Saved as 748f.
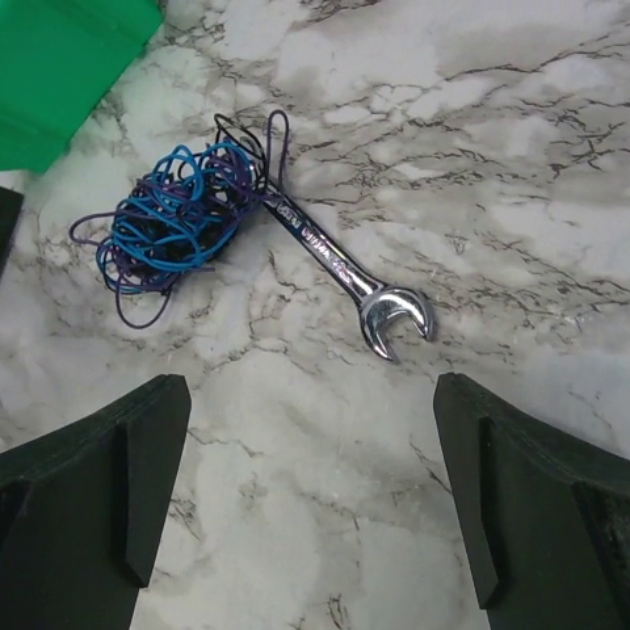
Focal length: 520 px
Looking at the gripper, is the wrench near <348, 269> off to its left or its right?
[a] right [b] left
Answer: [a] right
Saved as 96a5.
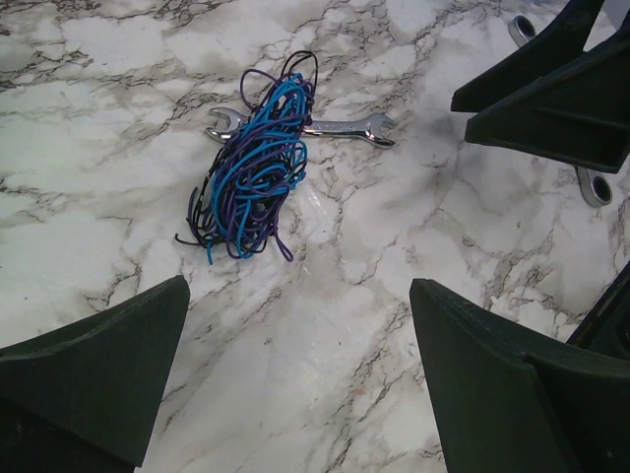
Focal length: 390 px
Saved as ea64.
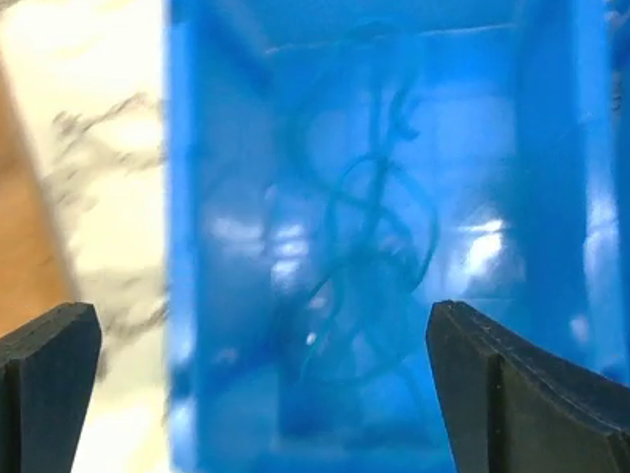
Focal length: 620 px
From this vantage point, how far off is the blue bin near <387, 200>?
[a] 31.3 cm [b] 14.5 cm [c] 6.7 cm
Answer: [a] 31.3 cm
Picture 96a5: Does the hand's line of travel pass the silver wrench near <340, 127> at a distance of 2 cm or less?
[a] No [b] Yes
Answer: [a] No
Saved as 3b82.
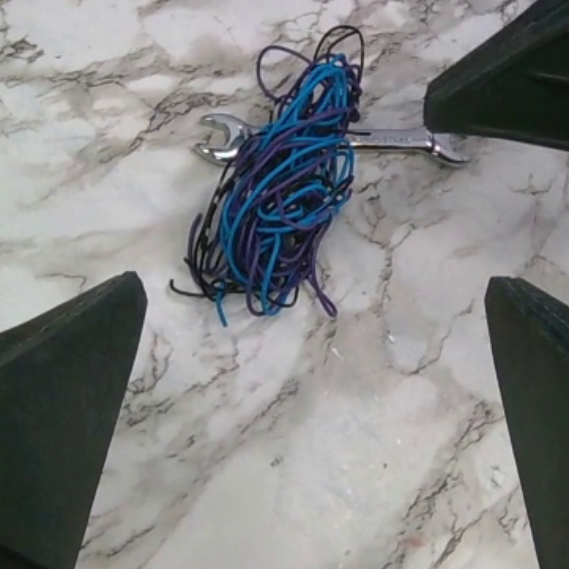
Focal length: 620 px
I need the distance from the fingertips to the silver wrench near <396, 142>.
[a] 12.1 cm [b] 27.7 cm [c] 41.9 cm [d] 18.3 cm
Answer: [d] 18.3 cm
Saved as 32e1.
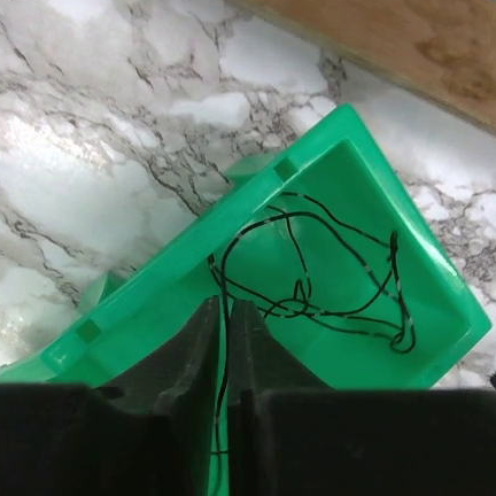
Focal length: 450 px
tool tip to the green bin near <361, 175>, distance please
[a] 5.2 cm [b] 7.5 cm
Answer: [b] 7.5 cm
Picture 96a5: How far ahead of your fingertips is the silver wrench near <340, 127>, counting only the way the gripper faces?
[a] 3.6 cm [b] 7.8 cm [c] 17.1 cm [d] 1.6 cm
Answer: [c] 17.1 cm
